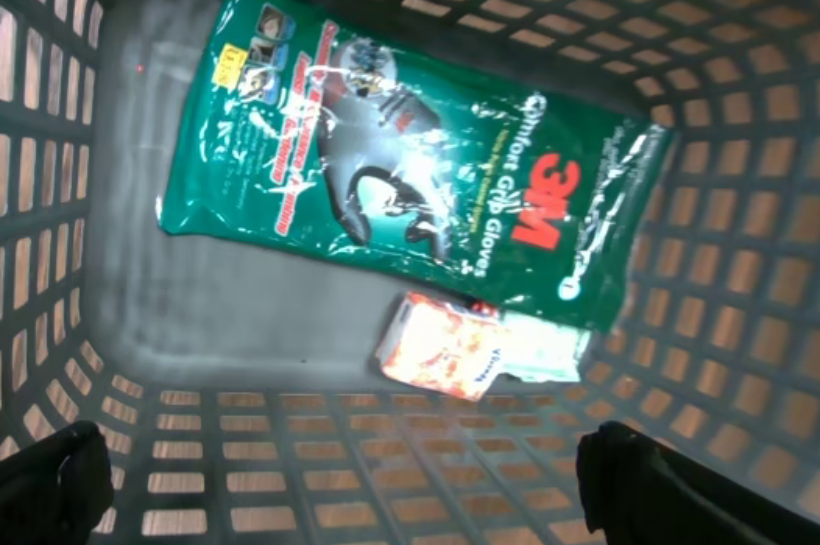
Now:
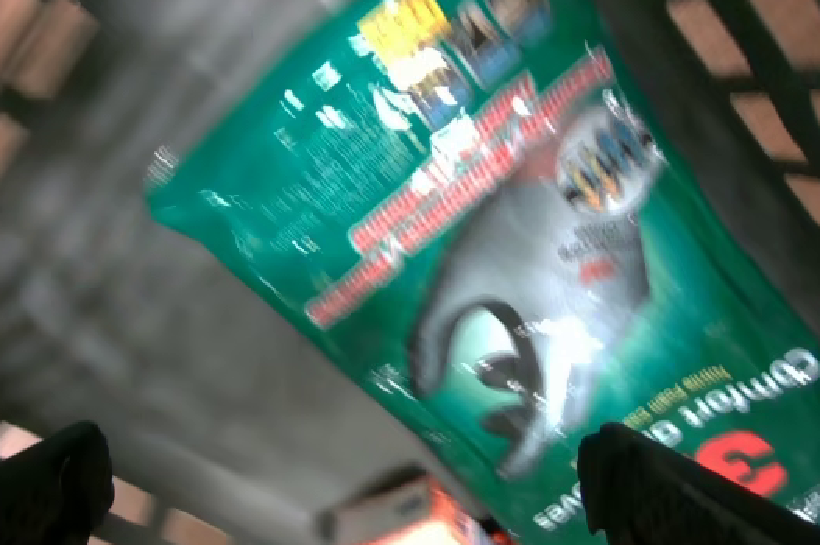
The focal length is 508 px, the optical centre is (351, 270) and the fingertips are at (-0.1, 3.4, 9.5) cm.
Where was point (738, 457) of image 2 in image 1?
[550, 171]
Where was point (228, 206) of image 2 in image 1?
[202, 199]
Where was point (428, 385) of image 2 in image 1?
[364, 235]
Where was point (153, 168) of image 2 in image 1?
[157, 207]
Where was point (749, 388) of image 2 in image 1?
[523, 131]
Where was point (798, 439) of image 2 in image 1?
[568, 139]
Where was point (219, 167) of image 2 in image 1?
[185, 185]
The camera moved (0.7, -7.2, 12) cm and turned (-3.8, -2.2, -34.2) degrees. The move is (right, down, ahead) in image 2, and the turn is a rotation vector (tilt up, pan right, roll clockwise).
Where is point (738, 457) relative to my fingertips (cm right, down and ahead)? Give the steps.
In image 1: (550, 171)
Lens distortion: small
Without the rotation = (550, 171) rotated by (3.8, 2.2, 34.2) degrees = (605, 274)
Disparity in y = 274 - 457 = -183 px
Pixels from centre = 274 - 270 = 4 px
Depth = (focal length * move down - pixels from centre * move ahead) / disparity = (508 * (-7.2) - 4 * 12) / (-183) = (-3657.6 - 48) / (-183) = -3705.6 / (-183) = 20.2 cm
Right of the camera: about 15.6 cm
Down from the camera: about 7.6 cm
From the fingertips = (right, down, depth) - fingertips = (15.6, 7.6, 20.2) - (-0.1, 3.4, 9.5) = (15.7, 4.2, 10.7) cm
Between the fingers? no
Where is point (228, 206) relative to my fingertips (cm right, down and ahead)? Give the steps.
In image 1: (202, 199)
Lens distortion: small
Without the rotation = (202, 199) rotated by (3.8, 2.2, 34.2) degrees = (295, 100)
Disparity in y = 100 - 206 = -106 px
Pixels from centre = 100 - 270 = -170 px
Depth = (focal length * move down - pixels from centre * move ahead) / disparity = (508 * (-7.2) - (-170) * 12) / (-106) = (-3657.6 - (-2040)) / (-106) = -1617.6 / (-106) = 15.3 cm
Right of the camera = (x - centre x) * depth / focal length = (228 - 351) * 15.3 / 508 = -3.7 cm
Down from the camera = (y - centre y) * depth / focal length = (206 - 270) * 15.3 / 508 = -1.9 cm
From the fingertips = (right, down, depth) - fingertips = (-3.7, -1.9, 15.3) - (-0.1, 3.4, 9.5) = (-3.6, -5.3, 5.8) cm
Between the fingers? no
